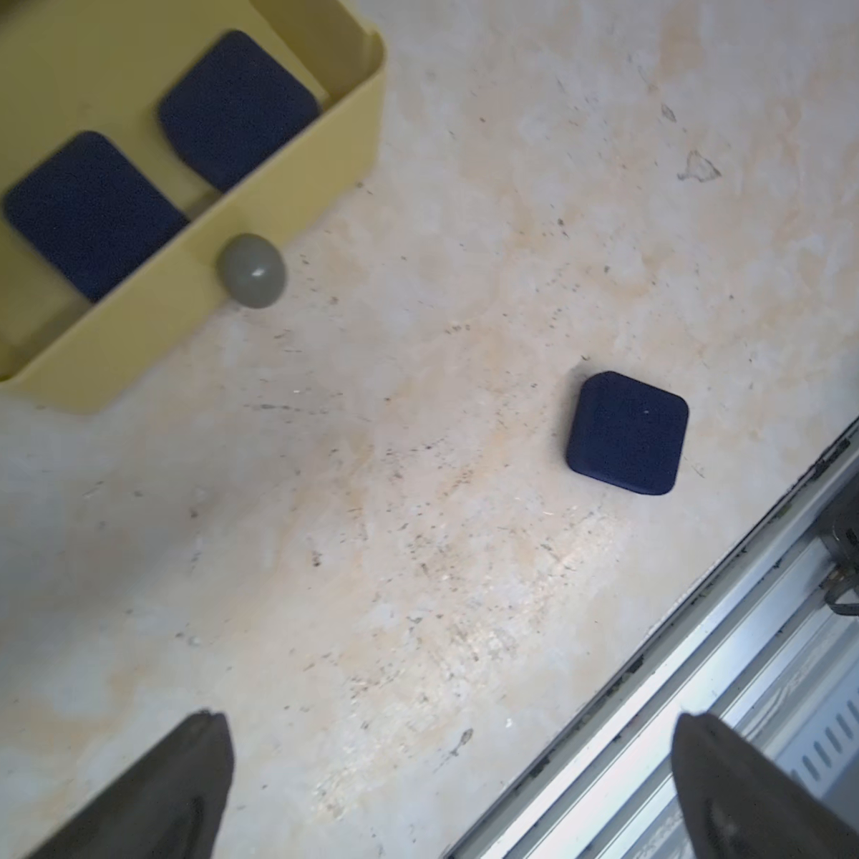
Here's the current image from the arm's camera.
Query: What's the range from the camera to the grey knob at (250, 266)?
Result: 19.9cm.
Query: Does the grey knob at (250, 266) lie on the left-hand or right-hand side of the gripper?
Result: Left.
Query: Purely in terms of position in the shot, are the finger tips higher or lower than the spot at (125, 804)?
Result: Higher.
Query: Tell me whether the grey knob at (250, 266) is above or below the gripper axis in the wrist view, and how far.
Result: Up 6.3cm.
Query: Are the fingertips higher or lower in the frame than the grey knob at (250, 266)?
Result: Lower.
